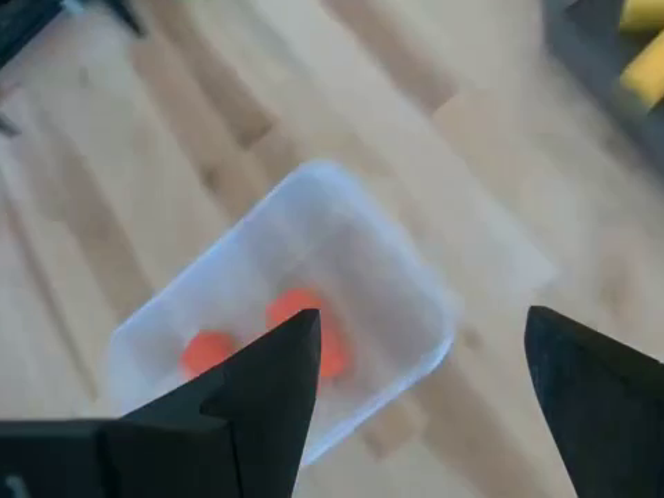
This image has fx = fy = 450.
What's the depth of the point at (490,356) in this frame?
about 11.3 inches
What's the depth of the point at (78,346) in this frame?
about 16.4 inches
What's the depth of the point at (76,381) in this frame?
about 16.2 inches
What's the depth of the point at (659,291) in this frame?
about 10.0 inches
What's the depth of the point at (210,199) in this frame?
about 15.5 inches
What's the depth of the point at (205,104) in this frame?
about 16.4 inches
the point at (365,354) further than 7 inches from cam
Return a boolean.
true
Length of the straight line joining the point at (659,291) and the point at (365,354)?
about 7.7 inches
